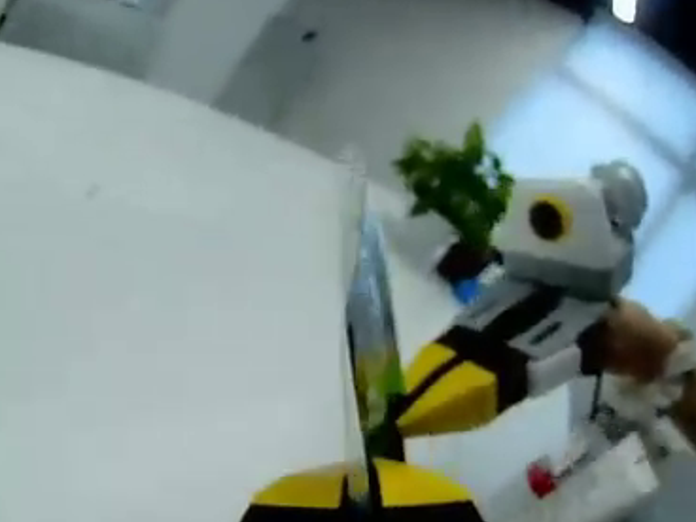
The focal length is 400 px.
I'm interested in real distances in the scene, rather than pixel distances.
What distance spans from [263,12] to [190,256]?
2.600 m

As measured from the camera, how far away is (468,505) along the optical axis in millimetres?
73

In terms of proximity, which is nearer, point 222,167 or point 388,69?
point 222,167

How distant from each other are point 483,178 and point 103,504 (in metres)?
1.025

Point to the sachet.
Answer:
(365, 318)

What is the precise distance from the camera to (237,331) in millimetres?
343

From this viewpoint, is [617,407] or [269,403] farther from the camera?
[269,403]

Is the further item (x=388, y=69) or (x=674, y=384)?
(x=388, y=69)

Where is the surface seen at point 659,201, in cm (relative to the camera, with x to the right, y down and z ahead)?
(185.3, -39.8, 185.6)

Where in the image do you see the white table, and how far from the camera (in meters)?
(44, 318), 0.210 meters

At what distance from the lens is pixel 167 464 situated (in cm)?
19.5

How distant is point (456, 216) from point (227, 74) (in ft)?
7.729

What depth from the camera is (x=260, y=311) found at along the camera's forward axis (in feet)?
1.282

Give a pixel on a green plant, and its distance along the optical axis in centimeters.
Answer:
[460,186], 97.4 centimeters

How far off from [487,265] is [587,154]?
5.349ft

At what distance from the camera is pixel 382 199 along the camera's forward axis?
142.5cm

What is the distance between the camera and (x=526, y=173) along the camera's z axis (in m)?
2.215

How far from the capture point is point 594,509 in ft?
0.423

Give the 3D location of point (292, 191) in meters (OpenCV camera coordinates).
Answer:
(-0.114, -0.143, 0.818)

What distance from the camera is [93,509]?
0.142 meters
